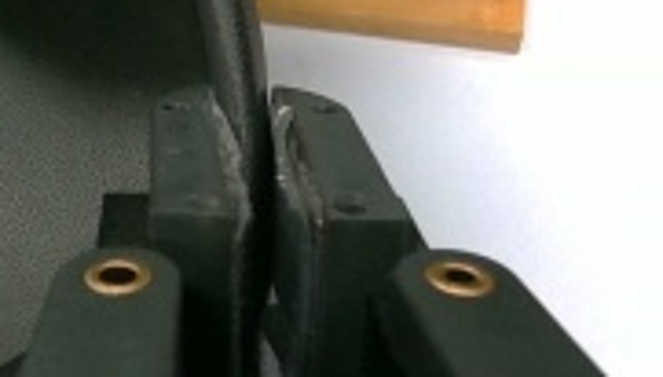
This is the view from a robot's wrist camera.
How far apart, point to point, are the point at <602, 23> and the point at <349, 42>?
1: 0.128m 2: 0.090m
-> 2
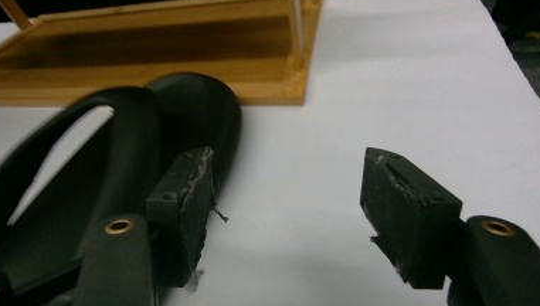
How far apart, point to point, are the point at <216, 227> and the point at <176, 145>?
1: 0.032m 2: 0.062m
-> 2
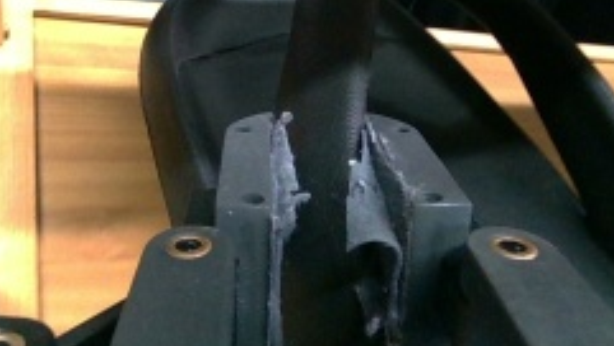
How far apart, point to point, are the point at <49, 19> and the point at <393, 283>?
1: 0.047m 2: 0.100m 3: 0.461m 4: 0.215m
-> 4
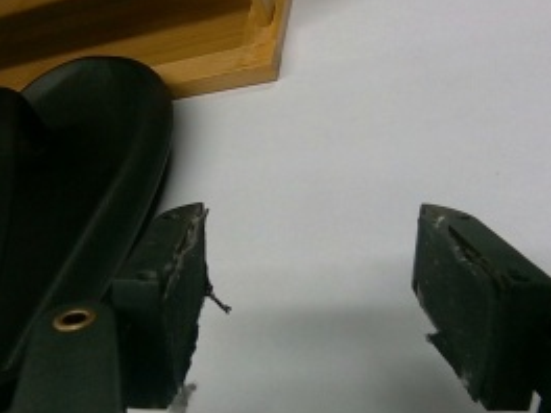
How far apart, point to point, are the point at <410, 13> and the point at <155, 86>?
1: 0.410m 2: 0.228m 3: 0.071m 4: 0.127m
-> 4
